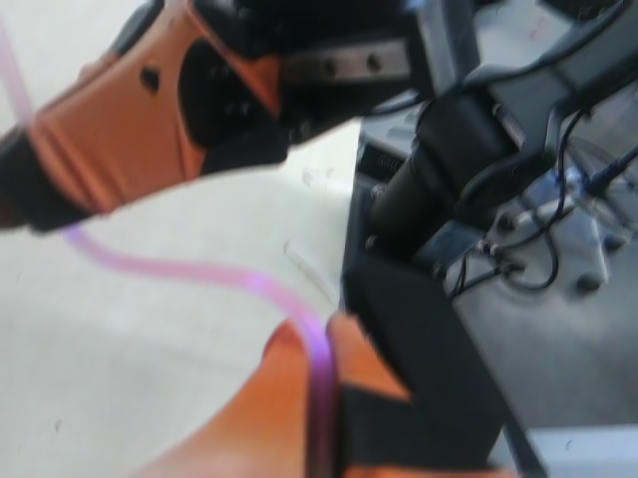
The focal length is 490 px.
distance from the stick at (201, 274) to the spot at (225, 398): 10.4 centimetres.
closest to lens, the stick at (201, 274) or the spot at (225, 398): The spot at (225, 398).
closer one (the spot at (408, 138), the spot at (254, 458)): The spot at (254, 458).
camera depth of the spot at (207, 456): 6.2 centimetres.
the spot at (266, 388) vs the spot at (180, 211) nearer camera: The spot at (266, 388).
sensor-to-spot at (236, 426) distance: 7.0 centimetres.
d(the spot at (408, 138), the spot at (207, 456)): 195.9 centimetres.
